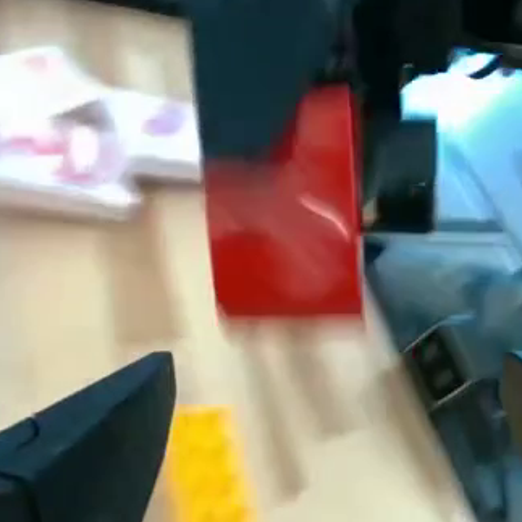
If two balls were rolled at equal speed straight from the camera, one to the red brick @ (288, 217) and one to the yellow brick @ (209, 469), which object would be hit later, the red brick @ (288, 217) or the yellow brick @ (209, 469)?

The yellow brick

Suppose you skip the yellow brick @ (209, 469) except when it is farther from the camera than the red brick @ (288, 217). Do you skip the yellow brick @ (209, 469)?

No

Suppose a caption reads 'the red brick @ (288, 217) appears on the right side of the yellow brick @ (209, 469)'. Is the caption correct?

Yes

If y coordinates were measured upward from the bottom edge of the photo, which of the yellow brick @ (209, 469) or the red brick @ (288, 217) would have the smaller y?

The yellow brick

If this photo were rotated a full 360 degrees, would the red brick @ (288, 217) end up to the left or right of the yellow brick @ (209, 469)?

Right

